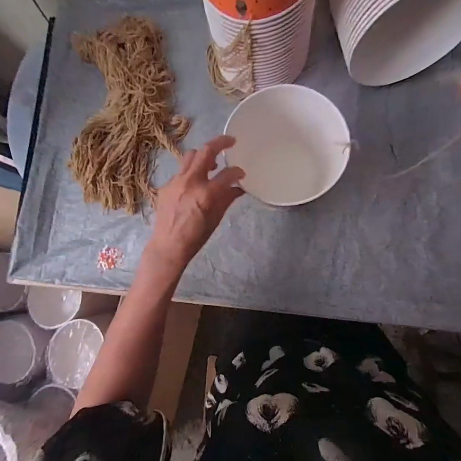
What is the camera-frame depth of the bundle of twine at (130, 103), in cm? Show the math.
Edge pixels: (135, 16), (129, 213)
Actual span across the line of sight ≈ 38.3 cm
Span in pixels = √((135 - 129)² + (213 - 16)²) = 197 px
Focal length ≈ 270 px
Distance = focal length × actual span / span in pixels = 270 × 38.3 / 197 = 52.5 cm
